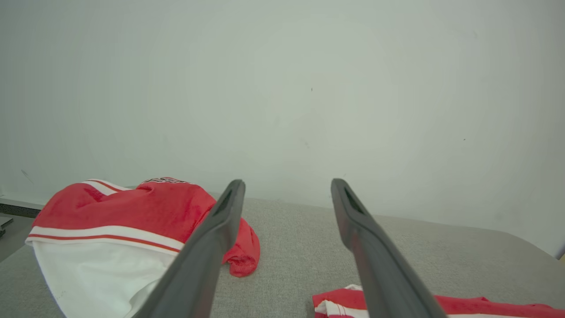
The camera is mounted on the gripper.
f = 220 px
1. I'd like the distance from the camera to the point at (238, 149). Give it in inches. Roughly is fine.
25 in
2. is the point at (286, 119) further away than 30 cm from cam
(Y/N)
Y
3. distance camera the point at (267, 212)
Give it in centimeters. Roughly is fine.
39 cm
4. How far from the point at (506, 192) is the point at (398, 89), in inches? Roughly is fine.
25 in
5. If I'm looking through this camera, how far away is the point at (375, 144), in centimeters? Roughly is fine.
68 cm
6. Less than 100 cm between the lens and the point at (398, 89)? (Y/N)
Y
